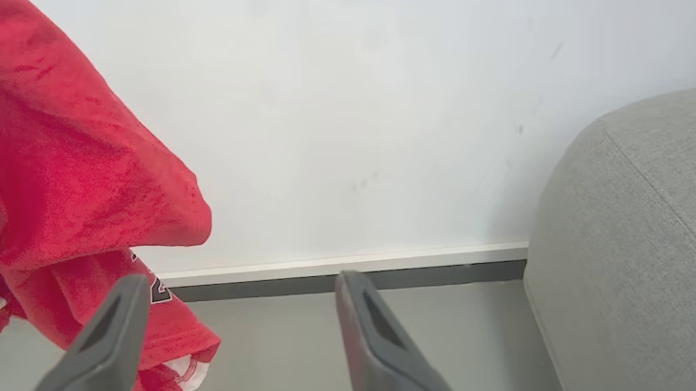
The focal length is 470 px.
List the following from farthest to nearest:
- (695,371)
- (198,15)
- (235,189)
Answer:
(235,189)
(198,15)
(695,371)

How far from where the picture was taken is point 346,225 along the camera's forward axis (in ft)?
2.487

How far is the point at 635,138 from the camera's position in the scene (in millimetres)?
490

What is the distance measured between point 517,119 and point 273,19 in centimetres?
33.9

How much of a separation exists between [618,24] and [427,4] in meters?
0.219

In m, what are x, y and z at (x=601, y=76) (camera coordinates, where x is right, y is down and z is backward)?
(0.302, -0.139, -0.654)

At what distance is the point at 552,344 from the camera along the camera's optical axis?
0.551 meters

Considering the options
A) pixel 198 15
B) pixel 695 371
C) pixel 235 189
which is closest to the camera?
pixel 695 371

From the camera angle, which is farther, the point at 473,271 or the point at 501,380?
the point at 473,271

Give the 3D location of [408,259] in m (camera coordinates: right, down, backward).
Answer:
(0.096, 0.105, -0.781)

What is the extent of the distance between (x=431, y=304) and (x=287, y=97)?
40.3 cm

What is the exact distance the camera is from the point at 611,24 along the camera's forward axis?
0.624 meters

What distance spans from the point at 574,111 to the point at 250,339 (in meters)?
0.570

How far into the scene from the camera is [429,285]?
81.2 centimetres

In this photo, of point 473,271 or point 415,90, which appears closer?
point 415,90

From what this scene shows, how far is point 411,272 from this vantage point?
79.9 cm

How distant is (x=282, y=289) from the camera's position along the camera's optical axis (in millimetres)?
821

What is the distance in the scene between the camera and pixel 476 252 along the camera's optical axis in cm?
77.5

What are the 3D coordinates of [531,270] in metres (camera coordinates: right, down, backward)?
(0.229, 0.096, -0.631)

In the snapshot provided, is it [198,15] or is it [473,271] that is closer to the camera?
[198,15]

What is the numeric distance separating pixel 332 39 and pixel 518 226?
0.390m

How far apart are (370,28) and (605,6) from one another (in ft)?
0.857

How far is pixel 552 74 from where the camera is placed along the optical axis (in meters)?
0.652
